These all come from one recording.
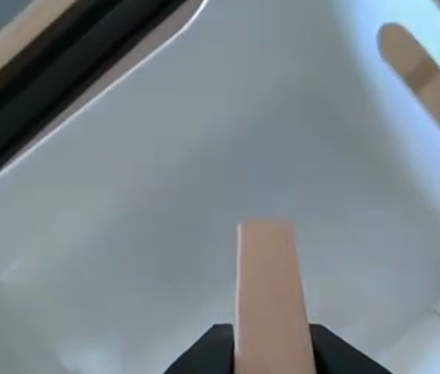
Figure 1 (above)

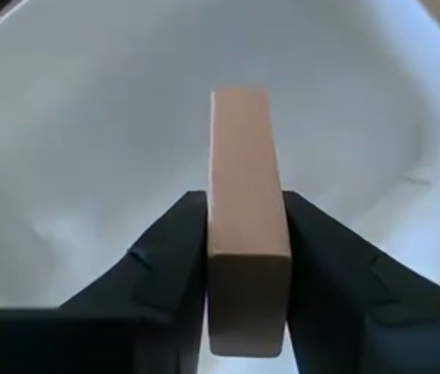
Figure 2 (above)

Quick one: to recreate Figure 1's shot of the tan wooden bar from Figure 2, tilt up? Yes.
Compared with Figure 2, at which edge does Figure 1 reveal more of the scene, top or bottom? Top.
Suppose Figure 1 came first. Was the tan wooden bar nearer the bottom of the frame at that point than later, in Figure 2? Yes.
